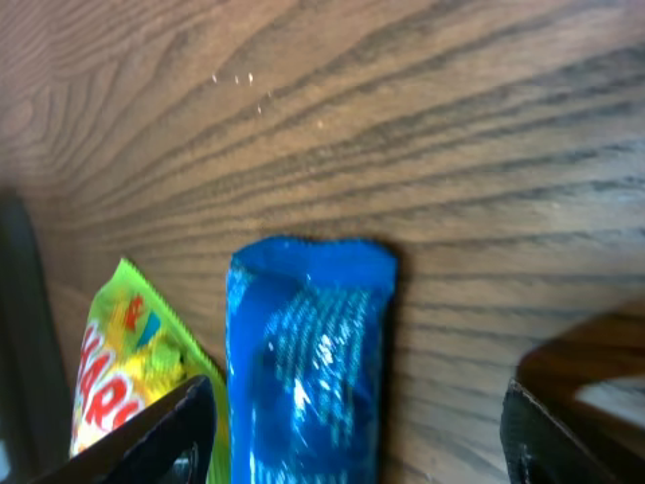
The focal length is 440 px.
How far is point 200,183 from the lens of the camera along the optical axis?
0.167 m

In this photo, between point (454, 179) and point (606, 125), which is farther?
point (454, 179)

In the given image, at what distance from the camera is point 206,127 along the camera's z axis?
158mm

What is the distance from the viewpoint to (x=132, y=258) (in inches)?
8.78

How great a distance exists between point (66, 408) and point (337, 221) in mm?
347

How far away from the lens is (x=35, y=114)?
28.2 centimetres

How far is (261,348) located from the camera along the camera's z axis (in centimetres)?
11.1

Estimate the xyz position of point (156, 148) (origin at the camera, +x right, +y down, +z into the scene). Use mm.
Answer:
(-68, -39, 185)

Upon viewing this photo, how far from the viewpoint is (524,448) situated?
3.17 inches

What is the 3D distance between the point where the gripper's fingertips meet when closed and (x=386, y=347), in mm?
27

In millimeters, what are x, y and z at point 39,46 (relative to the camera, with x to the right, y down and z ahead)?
(-157, -109, 253)

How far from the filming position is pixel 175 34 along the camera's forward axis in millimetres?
160

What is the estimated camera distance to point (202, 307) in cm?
18.5

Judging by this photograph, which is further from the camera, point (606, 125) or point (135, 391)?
point (135, 391)

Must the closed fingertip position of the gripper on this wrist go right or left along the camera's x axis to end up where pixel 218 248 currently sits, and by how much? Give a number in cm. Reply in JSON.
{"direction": "left", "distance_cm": 4.6}

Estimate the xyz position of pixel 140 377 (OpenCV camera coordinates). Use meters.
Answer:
(-0.072, 0.054, 0.179)

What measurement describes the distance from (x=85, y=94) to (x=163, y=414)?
201mm

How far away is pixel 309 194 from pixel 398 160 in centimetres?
3.3

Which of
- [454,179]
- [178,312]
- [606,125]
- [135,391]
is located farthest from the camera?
[178,312]

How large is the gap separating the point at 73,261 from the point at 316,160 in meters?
0.227

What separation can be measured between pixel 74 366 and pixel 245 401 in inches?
10.86

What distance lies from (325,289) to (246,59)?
0.077 metres

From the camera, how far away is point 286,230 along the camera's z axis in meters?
0.139

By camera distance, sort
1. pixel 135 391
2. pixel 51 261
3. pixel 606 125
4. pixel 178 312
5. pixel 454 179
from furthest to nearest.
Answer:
pixel 51 261
pixel 178 312
pixel 135 391
pixel 454 179
pixel 606 125

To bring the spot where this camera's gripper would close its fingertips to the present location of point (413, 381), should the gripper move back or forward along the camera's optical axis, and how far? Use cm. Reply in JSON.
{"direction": "forward", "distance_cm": 2.0}

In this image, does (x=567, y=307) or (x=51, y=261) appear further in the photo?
(x=51, y=261)

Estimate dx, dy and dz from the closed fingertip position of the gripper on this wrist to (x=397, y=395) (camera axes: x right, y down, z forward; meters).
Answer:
(0.014, 0.008, 0.025)
